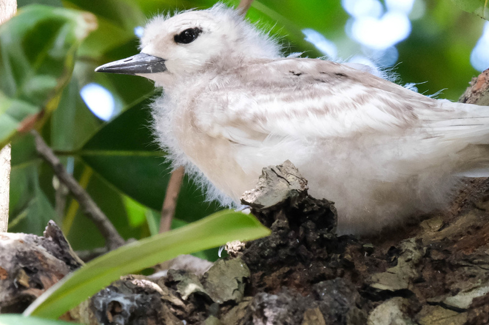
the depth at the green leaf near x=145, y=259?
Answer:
0.494 m
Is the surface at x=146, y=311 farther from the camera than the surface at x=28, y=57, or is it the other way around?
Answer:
the surface at x=146, y=311
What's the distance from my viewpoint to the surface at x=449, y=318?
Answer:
0.621 m
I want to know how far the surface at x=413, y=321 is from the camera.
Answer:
0.622 m
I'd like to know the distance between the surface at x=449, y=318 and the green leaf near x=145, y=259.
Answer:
0.210 m
